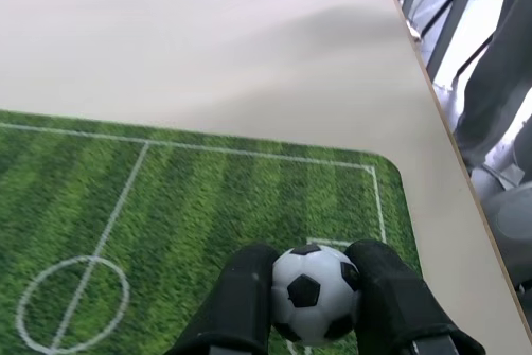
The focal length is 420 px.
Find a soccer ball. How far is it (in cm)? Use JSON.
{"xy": [312, 293], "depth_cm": 8.3}
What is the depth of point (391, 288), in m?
0.074
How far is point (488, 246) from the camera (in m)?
0.168
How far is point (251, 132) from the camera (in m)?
0.213
